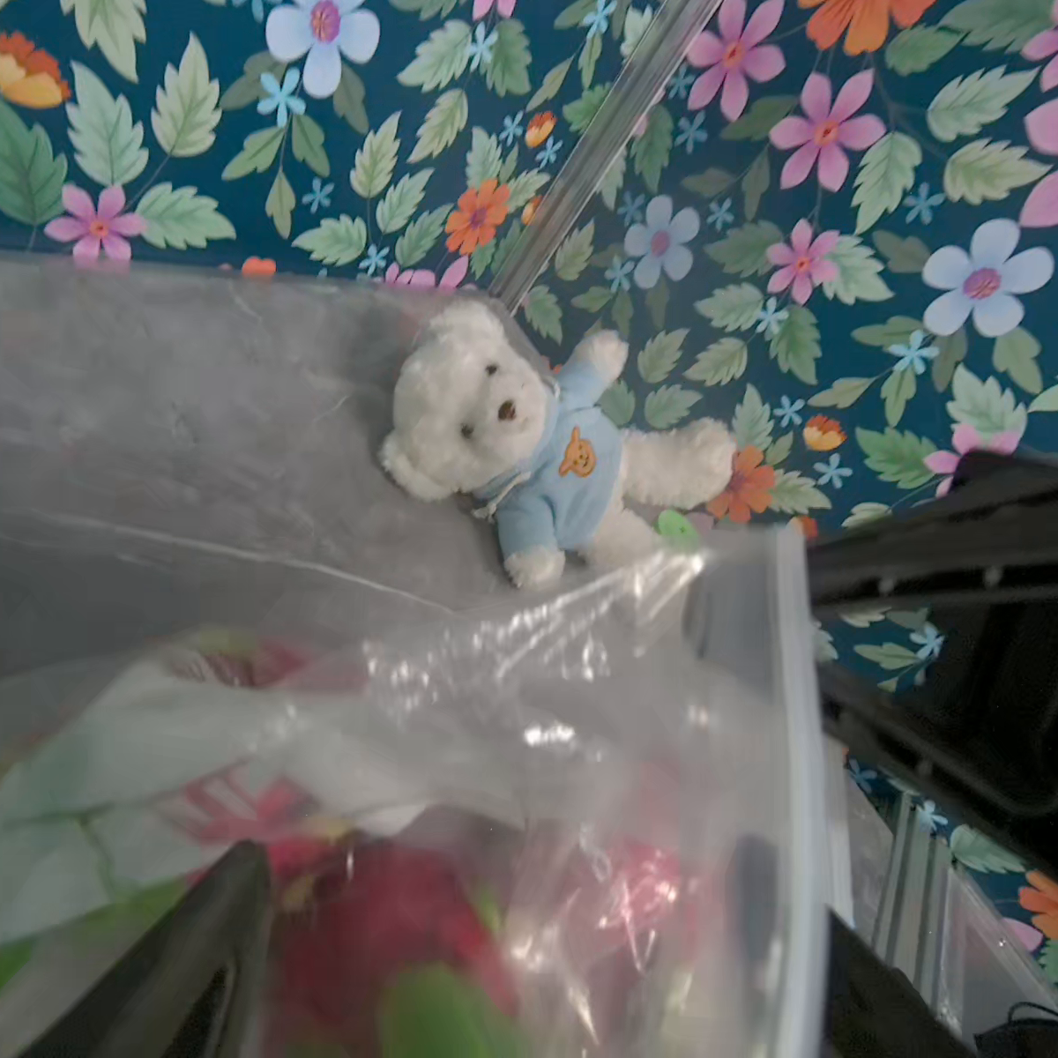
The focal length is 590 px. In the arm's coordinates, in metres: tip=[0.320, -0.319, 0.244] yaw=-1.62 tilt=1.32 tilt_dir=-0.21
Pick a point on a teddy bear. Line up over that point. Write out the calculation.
Teddy bear: pixel (506, 431)
Going straight down, the gripper lands at: (193, 1055)
Error right in the image ≈ 0.076 m
Error up in the image ≈ 0.327 m
Image right, in the arm's axes = (cos(yaw), sin(yaw)) = (cos(-1.62), sin(-1.62)) = (-0.049, -0.999)
Image up, in the arm's axes = (-sin(yaw), cos(yaw)) = (0.999, -0.049)
Move = error right × image right + error up × image up = 0.076 × (-0.049, -0.999) + 0.327 × (0.999, -0.049) = (0.323, -0.092) m
Goal = tip + move = (0.320, -0.319) + (0.323, -0.092) = (0.643, -0.411) m
Distance to move = √(0.323² + (-0.092)²) = 0.336 m
Lined up before moving (within 0.02 m)? 0.336 ≥ 0.02, so no
